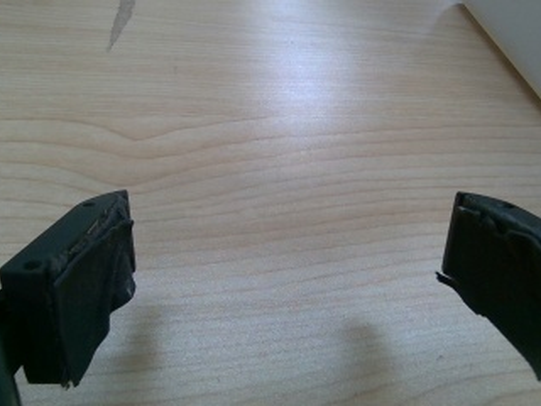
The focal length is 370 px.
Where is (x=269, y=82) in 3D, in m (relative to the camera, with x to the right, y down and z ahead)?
(-0.001, -0.061, 0.187)

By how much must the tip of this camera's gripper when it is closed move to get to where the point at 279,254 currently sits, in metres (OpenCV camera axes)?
(-0.001, 0.010, 0.014)

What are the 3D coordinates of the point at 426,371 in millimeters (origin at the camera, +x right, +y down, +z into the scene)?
(46, 50, 110)

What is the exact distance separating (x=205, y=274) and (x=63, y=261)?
0.060 m

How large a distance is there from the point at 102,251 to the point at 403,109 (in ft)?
0.531

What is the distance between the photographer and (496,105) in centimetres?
19.9

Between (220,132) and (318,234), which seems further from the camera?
(220,132)

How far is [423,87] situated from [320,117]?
0.068 m

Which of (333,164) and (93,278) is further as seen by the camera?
(333,164)

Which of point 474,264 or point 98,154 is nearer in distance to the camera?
point 474,264

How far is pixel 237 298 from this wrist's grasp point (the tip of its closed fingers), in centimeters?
2.7

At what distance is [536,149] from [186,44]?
184 mm

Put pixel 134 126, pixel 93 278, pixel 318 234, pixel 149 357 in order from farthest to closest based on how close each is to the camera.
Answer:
pixel 134 126
pixel 318 234
pixel 149 357
pixel 93 278

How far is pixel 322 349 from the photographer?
110mm

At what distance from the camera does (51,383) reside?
0.209ft

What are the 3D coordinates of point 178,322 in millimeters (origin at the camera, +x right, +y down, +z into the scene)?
(-28, 36, 109)

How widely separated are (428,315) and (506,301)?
47 mm

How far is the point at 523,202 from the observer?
0.520ft

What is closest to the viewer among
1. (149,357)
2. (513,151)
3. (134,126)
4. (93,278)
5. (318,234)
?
(93,278)

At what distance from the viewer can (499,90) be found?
0.208 meters

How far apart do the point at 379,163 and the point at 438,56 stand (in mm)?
107

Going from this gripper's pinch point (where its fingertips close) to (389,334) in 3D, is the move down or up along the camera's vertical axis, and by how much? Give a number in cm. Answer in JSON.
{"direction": "down", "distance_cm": 3.3}

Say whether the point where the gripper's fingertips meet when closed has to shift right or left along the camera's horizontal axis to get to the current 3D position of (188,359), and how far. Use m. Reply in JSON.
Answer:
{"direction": "left", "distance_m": 0.027}

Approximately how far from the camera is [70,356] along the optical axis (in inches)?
2.51

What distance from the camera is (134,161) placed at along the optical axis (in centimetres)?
14.4

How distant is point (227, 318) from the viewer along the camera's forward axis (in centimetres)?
11.1

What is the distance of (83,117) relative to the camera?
154 mm
